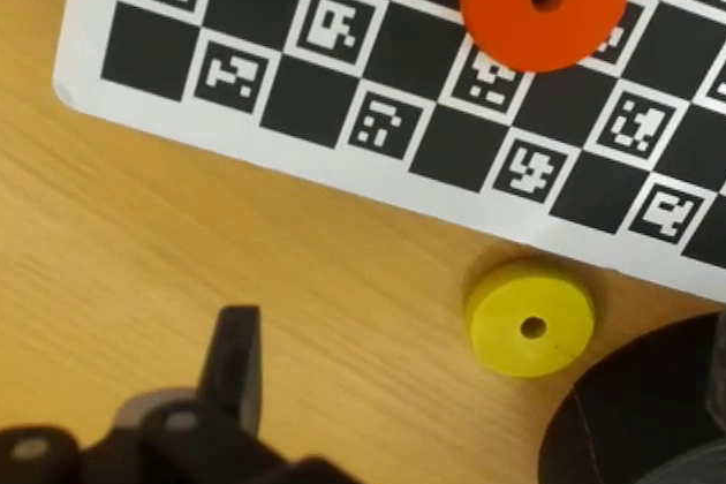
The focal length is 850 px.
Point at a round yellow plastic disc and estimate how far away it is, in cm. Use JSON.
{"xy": [529, 305], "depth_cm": 23.9}
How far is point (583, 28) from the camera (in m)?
0.189
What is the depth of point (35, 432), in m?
0.108
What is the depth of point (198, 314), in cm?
25.8
